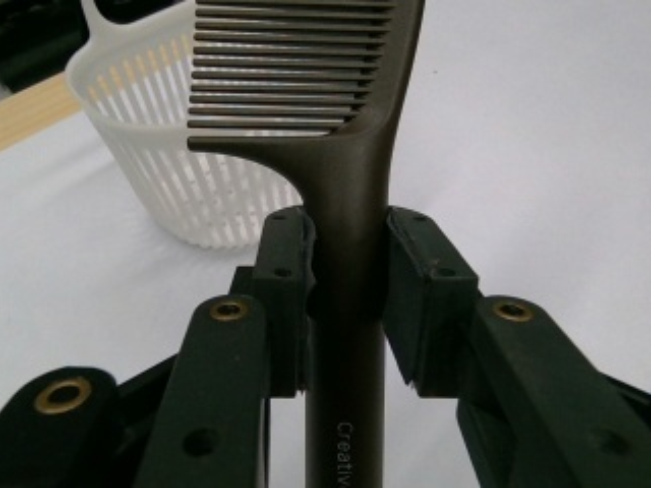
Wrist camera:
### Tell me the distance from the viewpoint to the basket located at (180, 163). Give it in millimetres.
around 183 mm

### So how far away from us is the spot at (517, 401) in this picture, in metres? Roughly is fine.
around 0.06 m

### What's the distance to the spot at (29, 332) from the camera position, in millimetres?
around 215 mm

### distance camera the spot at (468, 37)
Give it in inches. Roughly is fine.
around 15 in

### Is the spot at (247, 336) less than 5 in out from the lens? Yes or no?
yes

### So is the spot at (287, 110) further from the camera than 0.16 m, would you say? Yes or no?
no

